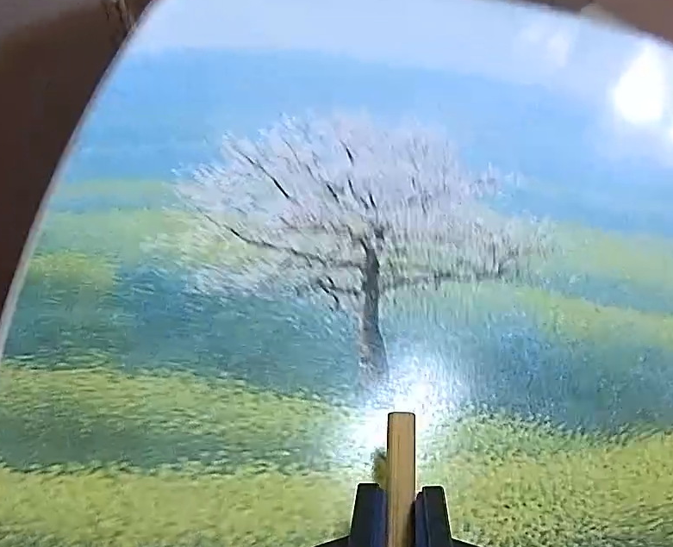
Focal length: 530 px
Question: Depth check: which is nearer the camera, the point at column 580, row 214 or the picture-printed table located at column 214, row 420?
Answer: picture-printed table located at column 214, row 420

Question: Of the two, the point at column 277, row 257 and the wooden chopstick located at column 399, row 463, which is closest to the camera?
Answer: wooden chopstick located at column 399, row 463

Question: If I'm looking through this camera, how far away is the point at column 507, row 182 (cm)?
Answer: 20.1

